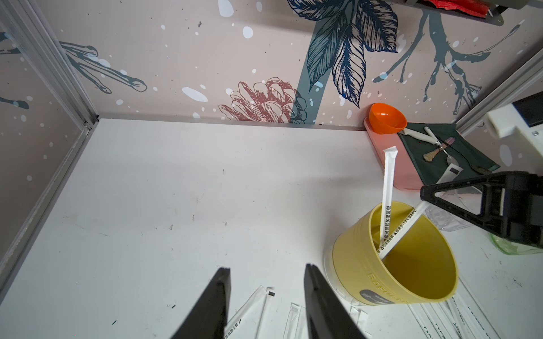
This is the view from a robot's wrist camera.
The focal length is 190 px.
Query: What lateral and vertical jog brings the TCP onto the line toward the container seen at x=415, y=276, in centimeters?
Result: I'd say 21.6 cm right and 17.3 cm down.
Query: Is the straw seen at x=391, y=152 at a distance of less than 50 cm from the tips of the gripper fingers? Answer yes or no.
Result: Yes
Query: How far must I push the gripper forward so the fingertips line up with the container seen at x=415, y=276, in centimeters?
Result: 11.7 cm from the fingertips.
